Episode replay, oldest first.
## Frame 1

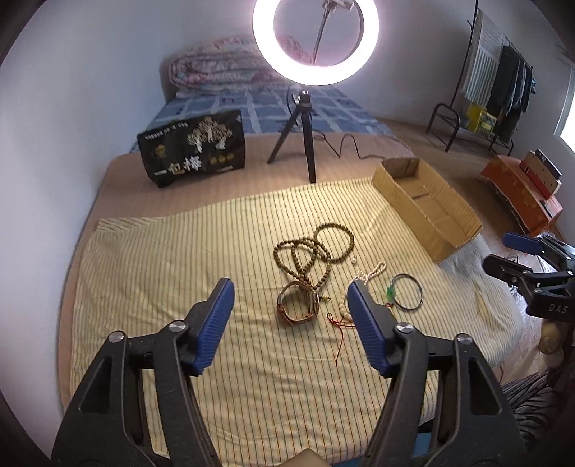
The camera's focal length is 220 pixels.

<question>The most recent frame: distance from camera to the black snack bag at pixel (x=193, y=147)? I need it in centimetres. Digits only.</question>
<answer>42.0</answer>
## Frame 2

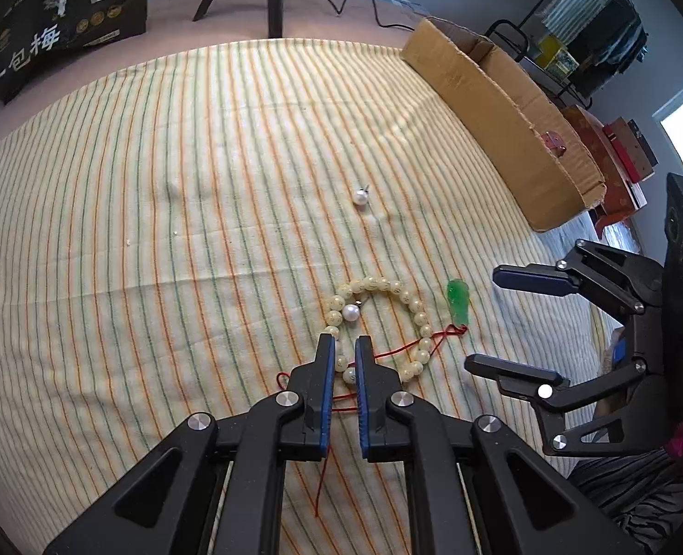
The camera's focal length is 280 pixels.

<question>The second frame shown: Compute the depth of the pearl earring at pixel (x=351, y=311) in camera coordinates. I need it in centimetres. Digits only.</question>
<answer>13.8</answer>
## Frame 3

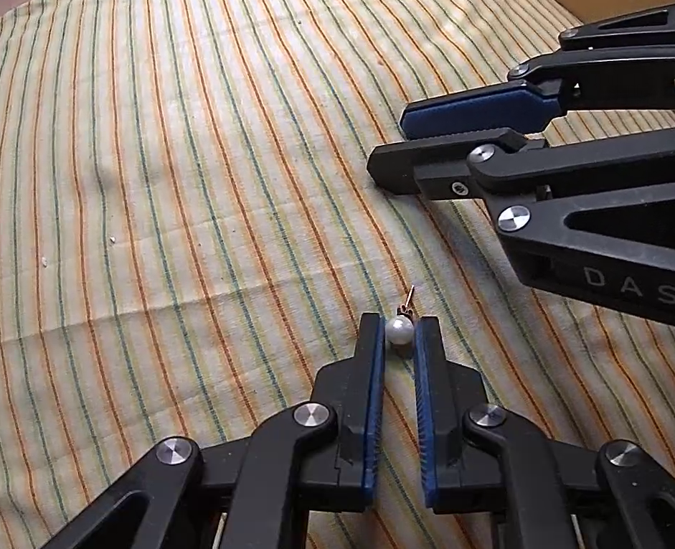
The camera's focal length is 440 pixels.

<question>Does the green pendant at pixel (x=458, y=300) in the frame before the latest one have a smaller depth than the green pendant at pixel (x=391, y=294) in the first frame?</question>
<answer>yes</answer>
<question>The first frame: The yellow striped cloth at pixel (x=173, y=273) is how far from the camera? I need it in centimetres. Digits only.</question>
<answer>31.7</answer>
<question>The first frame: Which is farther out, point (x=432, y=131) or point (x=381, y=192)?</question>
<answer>point (x=432, y=131)</answer>
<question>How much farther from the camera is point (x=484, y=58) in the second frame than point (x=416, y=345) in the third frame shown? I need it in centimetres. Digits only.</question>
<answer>17.8</answer>
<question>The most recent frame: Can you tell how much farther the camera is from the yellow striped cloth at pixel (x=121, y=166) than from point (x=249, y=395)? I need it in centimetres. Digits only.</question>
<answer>2.3</answer>
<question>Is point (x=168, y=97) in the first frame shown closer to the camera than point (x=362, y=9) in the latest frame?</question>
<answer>no</answer>
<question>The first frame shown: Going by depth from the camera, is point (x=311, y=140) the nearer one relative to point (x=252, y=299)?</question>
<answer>no</answer>
